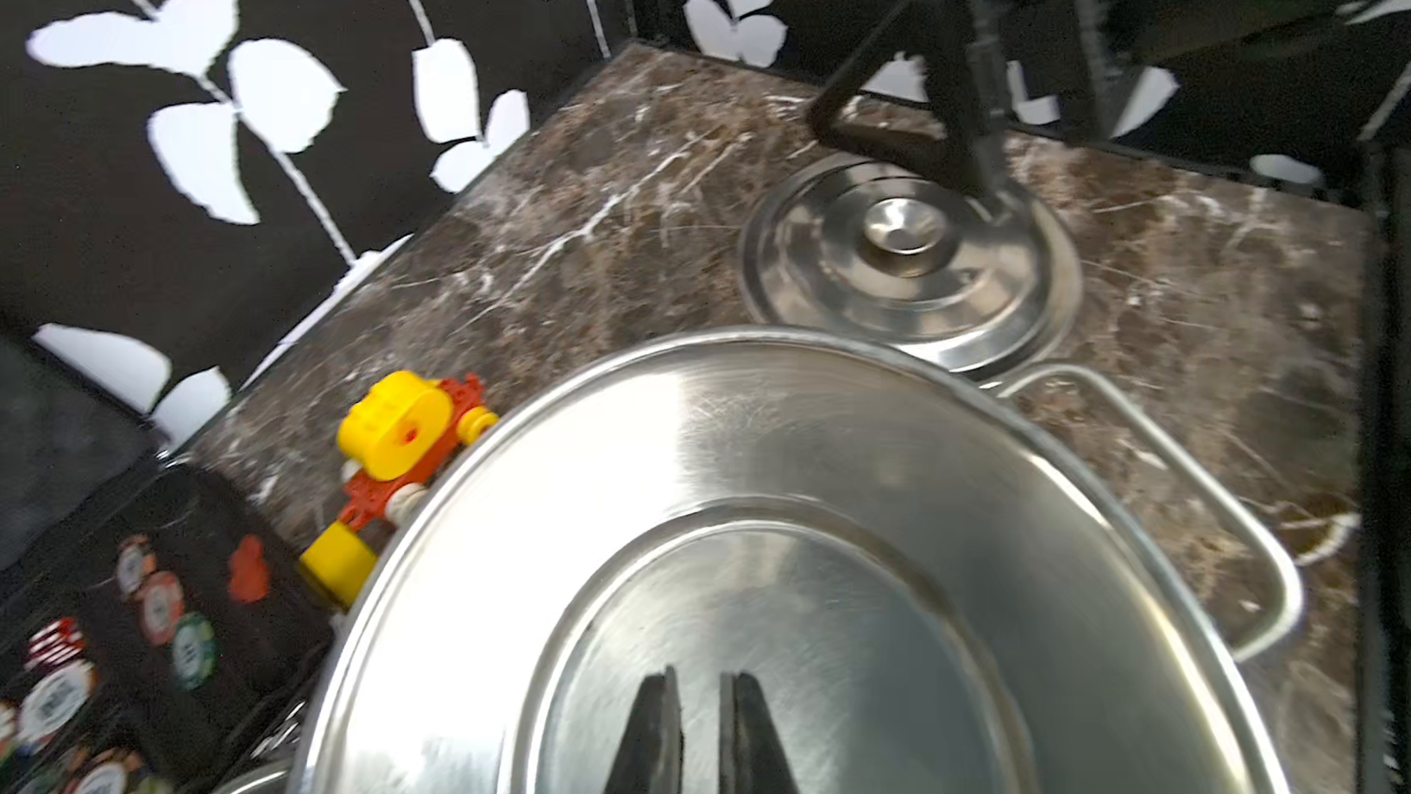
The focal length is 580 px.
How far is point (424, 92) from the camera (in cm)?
55.2
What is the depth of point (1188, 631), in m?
0.16
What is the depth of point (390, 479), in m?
0.37
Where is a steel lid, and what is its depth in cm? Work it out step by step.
Position in the image: (901, 264)
Edge pixels: (753, 216), (1079, 302)
Span in pixels = √((1079 - 753)² + (302 - 216)²) = 337 px
Actual span ≈ 26.1 cm
Distance = focal length × actual span / span in pixels = 580 × 26.1 / 337 = 44.9 cm
